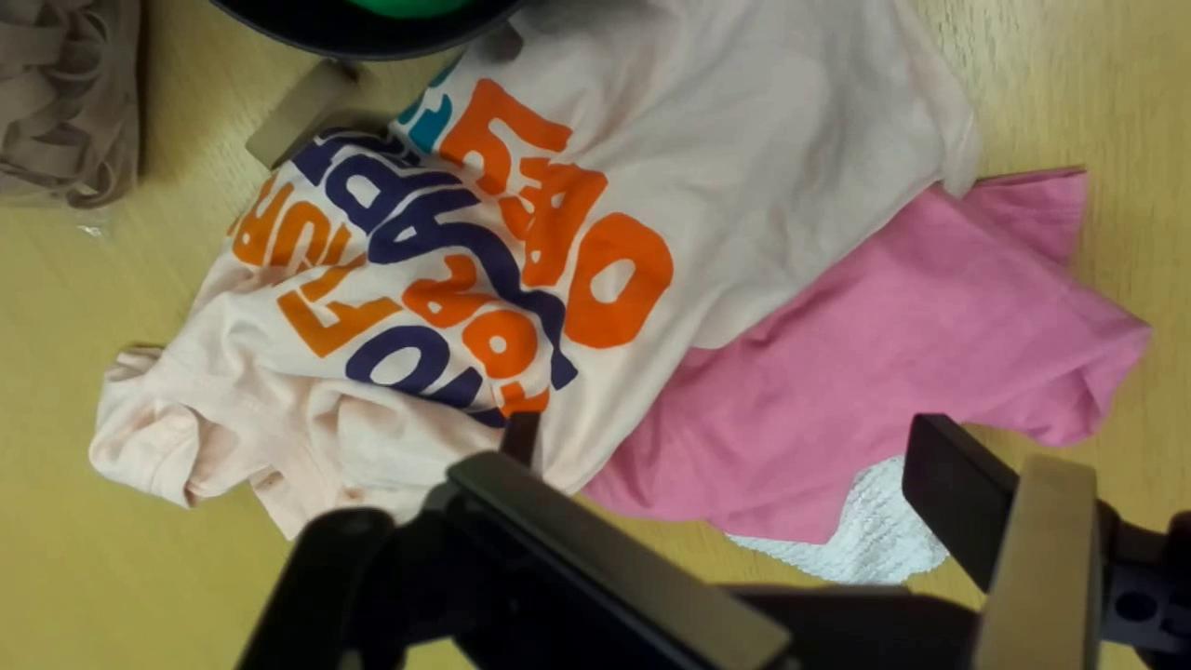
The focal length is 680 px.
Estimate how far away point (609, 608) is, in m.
0.081
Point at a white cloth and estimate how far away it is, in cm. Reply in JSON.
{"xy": [871, 534], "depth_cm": 28.4}
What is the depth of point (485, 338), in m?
0.257
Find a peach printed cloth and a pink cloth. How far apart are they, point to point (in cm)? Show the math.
Peach printed cloth: at (642, 201), depth: about 22.5 cm
Pink cloth: at (837, 381), depth: about 24.4 cm
Offset across the image: about 9.3 cm
Depth offset = 24.4 - 22.5 = 1.9 cm
Straight-line distance = sqrt(offset across the image^2 + depth offset^2) = sqrt(9.3^2 + 1.9^2) = 9.5 cm
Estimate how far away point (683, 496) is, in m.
0.267
